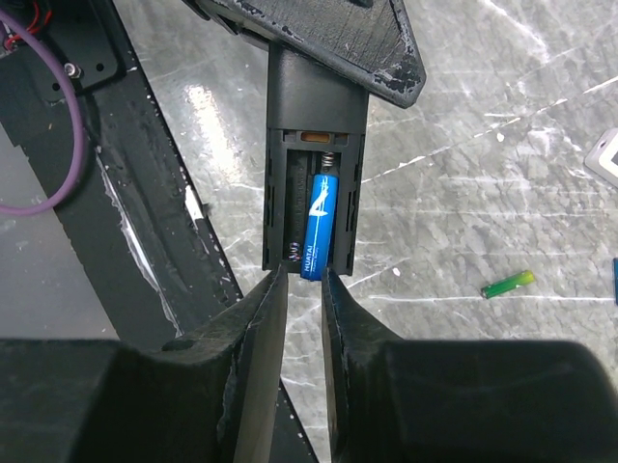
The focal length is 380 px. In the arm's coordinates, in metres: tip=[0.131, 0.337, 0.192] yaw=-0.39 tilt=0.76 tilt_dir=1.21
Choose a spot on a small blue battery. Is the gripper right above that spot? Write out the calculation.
Small blue battery: pixel (321, 221)
Going straight down, the gripper lands at: (303, 271)
Gap right in the image ~ 0.006 m
Gap up in the image ~ 0.021 m
Image right, in the arm's axes = (cos(yaw), sin(yaw)) = (cos(-0.39), sin(-0.39)) = (0.925, -0.380)
Image up, in the arm's axes = (-sin(yaw), cos(yaw)) = (0.380, 0.925)
Move = gap right * image right + gap up * image up = 0.006 * (0.925, -0.380) + 0.021 * (0.380, 0.925) = (0.014, 0.017) m
New position = tip + move = (0.131, 0.337) + (0.014, 0.017) = (0.145, 0.354) m
Distance to move = sqrt(0.014**2 + 0.017**2) = 0.022 m
Lined up (within 0.02 m)? 0.022 >= 0.02, so no
